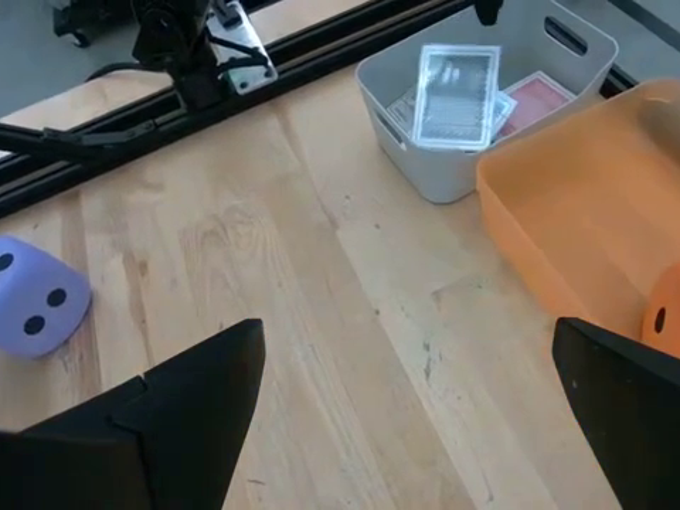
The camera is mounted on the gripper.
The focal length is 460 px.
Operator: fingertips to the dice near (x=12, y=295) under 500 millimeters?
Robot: yes
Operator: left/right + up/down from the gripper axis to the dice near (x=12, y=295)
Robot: 288 millimeters left / 98 millimeters down
